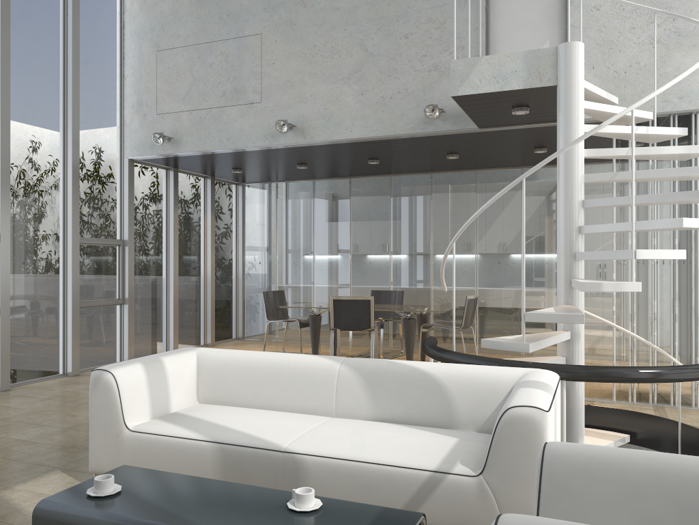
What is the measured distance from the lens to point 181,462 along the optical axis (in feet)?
10.8

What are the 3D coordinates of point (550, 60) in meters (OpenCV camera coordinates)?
(1.57, -1.58, 4.73)

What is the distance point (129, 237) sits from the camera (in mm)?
7924

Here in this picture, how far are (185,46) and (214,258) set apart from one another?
11.1ft

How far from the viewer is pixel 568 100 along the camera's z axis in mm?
4624

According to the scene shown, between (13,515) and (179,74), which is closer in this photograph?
(13,515)

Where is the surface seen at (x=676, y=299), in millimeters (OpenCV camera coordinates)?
(2990, 334, 5541)

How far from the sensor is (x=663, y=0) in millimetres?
5547

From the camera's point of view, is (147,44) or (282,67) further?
(147,44)

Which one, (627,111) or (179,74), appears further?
(179,74)

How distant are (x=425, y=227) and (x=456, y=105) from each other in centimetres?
313

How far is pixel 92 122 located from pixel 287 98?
8.26ft

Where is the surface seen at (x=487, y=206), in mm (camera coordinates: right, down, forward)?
(932, -382, 4101)

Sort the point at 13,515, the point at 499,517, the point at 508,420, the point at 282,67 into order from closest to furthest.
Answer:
the point at 499,517 → the point at 508,420 → the point at 13,515 → the point at 282,67

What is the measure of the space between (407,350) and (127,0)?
581 centimetres

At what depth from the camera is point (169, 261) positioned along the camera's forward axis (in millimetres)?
8777

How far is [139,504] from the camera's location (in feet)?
7.64

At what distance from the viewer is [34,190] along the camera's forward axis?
6723mm

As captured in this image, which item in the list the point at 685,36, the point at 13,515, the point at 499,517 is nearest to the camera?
the point at 499,517

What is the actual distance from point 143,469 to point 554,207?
715 centimetres

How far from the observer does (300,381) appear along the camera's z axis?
3817mm

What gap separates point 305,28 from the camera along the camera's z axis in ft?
22.7

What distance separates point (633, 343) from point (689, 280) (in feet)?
2.51
